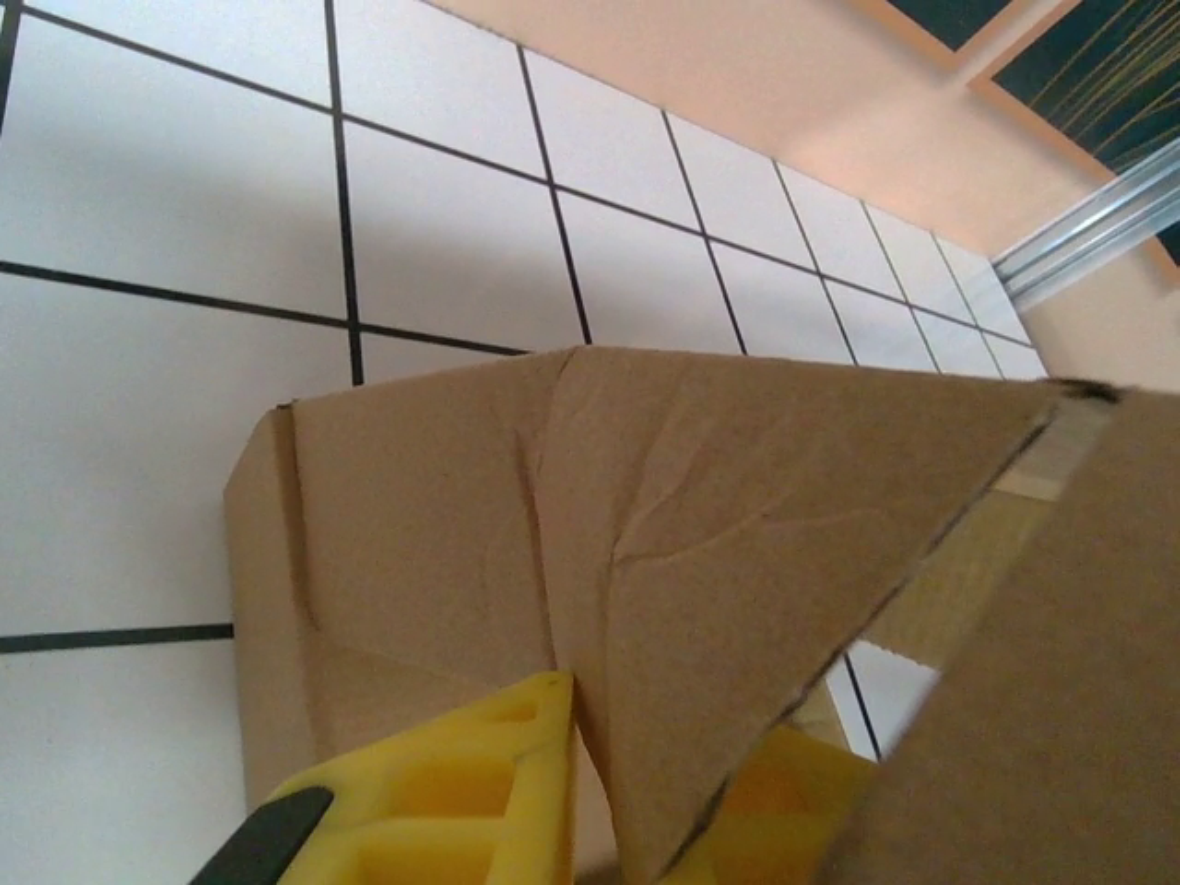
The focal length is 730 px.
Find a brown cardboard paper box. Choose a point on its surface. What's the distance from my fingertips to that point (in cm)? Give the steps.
Where the fingertips would meet: at (597, 712), depth ≈ 9.4 cm
Brown cardboard paper box: at (670, 526), depth ≈ 7.6 cm
Forward = object depth − fingertip depth = 7.6 − 9.4 = -1.8 cm
Right of the fingertips ≈ 0.7 cm
Down from the fingertips ≈ -2.6 cm
Distance = √(forward² + right² + down²) = √((-1.8)² + 0.7² + (-2.6)²) = 3.2 cm
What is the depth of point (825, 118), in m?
0.470
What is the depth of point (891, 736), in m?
0.301
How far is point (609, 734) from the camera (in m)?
0.078
